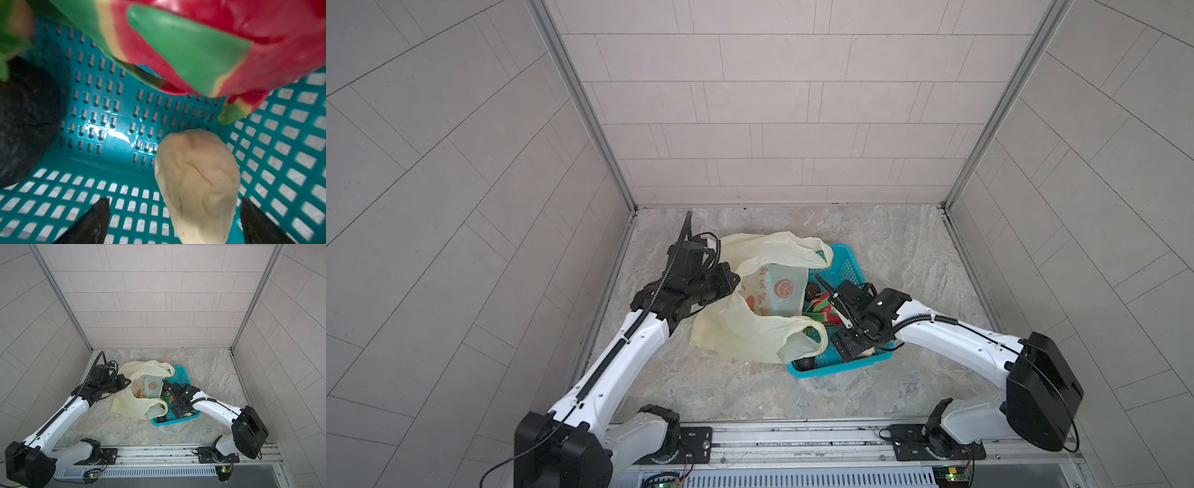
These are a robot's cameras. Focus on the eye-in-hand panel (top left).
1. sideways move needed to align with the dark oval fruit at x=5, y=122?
Left by 4.0 inches
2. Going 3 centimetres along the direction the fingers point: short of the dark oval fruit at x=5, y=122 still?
No
